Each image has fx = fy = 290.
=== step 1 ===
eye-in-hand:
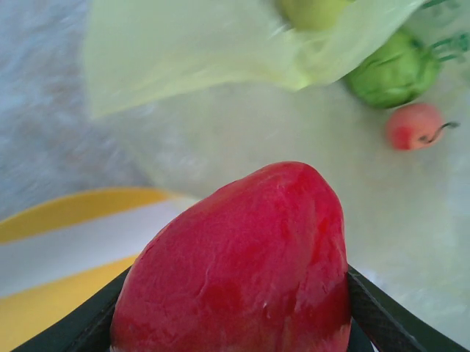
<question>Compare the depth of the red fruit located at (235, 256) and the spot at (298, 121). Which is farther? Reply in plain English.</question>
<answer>The spot at (298, 121) is the farther one.</answer>
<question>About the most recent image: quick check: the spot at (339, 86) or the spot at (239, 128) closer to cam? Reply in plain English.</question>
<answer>The spot at (239, 128) sits closer.</answer>
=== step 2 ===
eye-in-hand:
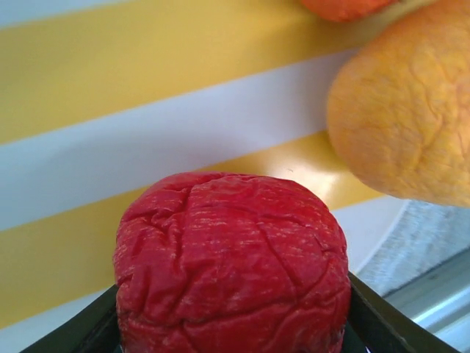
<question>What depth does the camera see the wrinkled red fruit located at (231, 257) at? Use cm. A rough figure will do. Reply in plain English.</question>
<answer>It's about 7 cm away.</answer>
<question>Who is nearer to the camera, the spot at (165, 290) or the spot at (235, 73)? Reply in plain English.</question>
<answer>The spot at (165, 290), it seems.</answer>
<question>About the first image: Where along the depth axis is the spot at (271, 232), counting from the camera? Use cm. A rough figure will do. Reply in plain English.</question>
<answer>It's roughly 7 cm from the lens.</answer>
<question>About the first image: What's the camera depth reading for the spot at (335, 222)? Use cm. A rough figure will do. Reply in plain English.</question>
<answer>I'd say 9 cm.</answer>
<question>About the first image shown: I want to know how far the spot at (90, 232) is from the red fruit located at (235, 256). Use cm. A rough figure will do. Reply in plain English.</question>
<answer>The distance is about 14 cm.</answer>
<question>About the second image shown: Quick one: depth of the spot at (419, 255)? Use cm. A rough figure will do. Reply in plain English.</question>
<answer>The depth is 15 cm.</answer>
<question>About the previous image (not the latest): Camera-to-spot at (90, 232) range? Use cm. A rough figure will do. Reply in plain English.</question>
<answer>About 18 cm.</answer>
